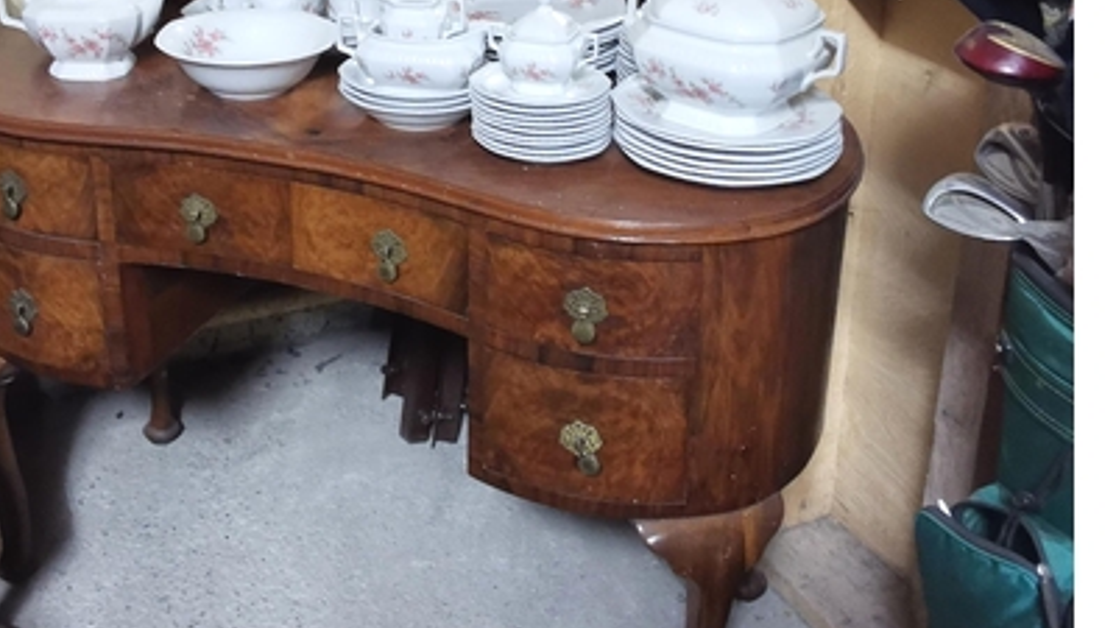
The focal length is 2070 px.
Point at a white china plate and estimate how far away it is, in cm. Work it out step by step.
Position in the image: (768, 140)
Edges: (617, 115), (835, 126)
Span in the image = √((835 - 617)² + (126 - 115)²) = 218 px
Real span ≈ 24.7 cm
Depth = focal length · real span / span in the image = 2070 · 24.7 / 218 = 234.5 cm
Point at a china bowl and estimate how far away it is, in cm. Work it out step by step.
Position in the image: (246, 48)
Edges: (163, 51), (333, 43)
Span in the image = √((333 - 163)² + (51 - 43)²) = 170 px
Real span ≈ 21.0 cm
Depth = focal length · real span / span in the image = 2070 · 21.0 / 170 = 255.7 cm
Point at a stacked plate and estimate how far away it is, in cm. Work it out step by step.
Position in the image: (726, 149)
Edges: (615, 135), (841, 149)
Span in the image = √((841 - 615)² + (149 - 135)²) = 226 px
Real span ≈ 25.1 cm
Depth = focal length · real span / span in the image = 2070 · 25.1 / 226 = 229.9 cm
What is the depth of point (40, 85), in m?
2.619
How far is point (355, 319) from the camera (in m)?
3.574
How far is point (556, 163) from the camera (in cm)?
235.6
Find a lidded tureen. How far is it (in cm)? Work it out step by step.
Position in the image: (735, 46)
Edges: (637, 43), (843, 51)
Span in the image = √((843 - 637)² + (51 - 43)²) = 206 px
Real span ≈ 22.5 cm
Depth = focal length · real span / span in the image = 2070 · 22.5 / 206 = 226.1 cm
